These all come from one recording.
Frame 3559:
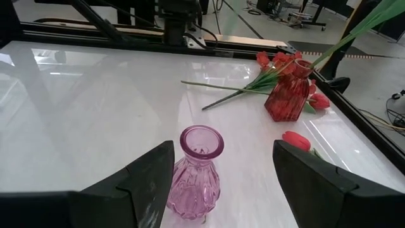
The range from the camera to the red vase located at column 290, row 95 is 368 mm.
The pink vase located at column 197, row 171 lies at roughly 185 mm from the camera.
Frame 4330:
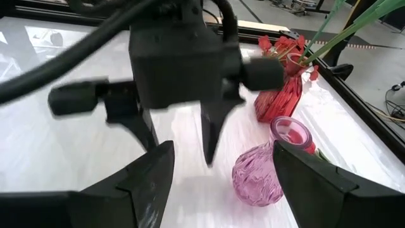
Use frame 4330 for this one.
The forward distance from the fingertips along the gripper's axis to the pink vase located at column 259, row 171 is 72 mm.
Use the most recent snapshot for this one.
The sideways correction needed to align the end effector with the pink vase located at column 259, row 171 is 43 mm right.
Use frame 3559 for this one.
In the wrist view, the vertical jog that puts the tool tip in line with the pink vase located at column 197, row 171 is 57 mm down.
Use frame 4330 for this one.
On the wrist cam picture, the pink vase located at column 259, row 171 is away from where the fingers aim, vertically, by 66 mm down.
